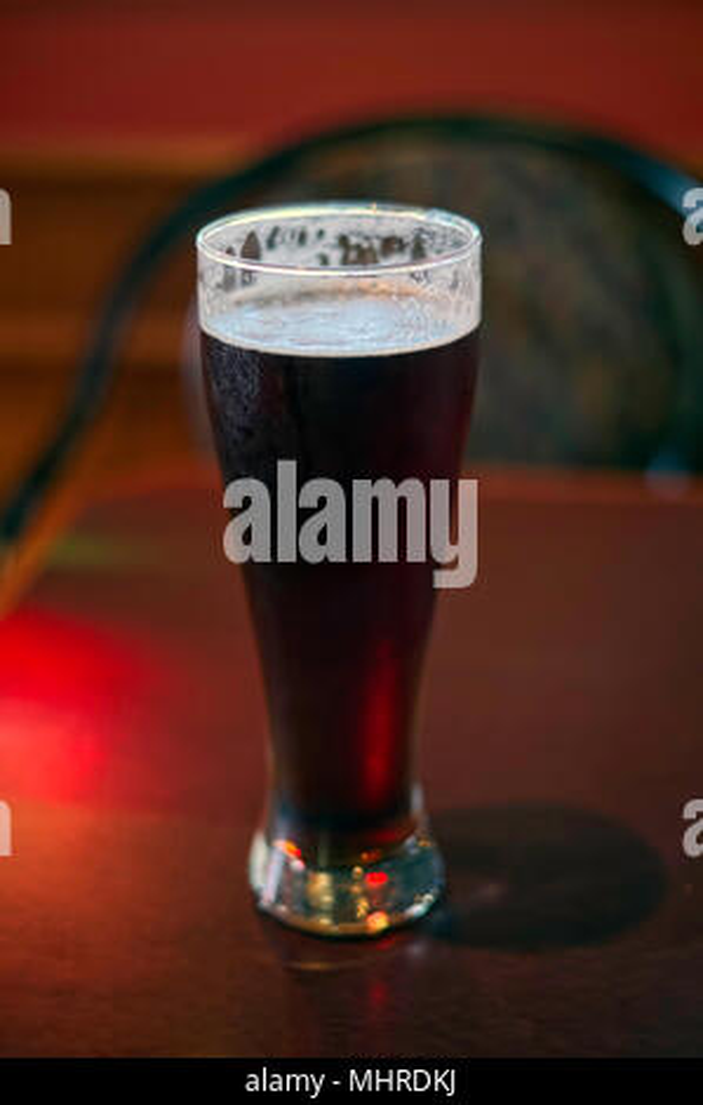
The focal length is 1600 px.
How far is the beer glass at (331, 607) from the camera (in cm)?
63.4
